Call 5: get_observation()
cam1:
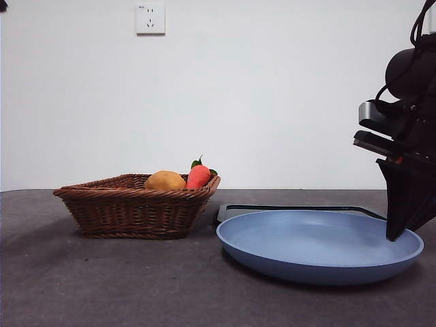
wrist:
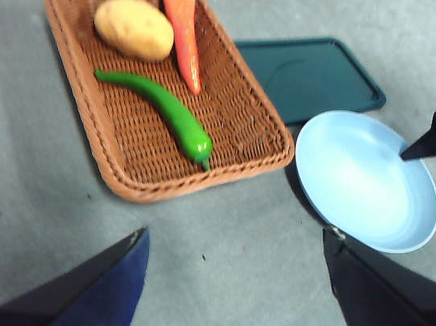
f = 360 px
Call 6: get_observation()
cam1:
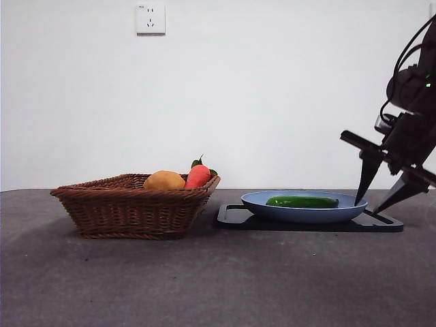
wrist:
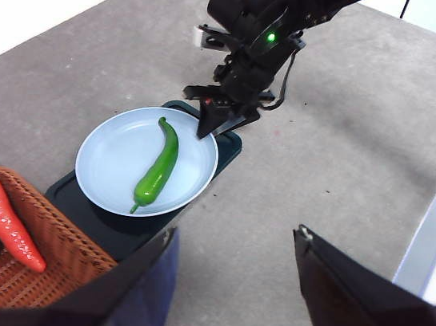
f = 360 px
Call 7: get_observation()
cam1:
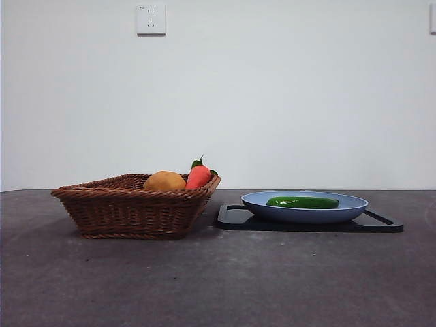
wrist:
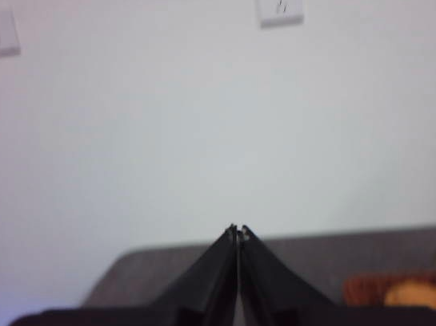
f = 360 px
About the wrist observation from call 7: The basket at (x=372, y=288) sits 50.4 cm from the camera.
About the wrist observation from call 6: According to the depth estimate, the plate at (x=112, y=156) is 57.0 cm from the camera.
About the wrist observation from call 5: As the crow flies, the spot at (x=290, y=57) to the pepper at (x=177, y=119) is 27.0 cm.
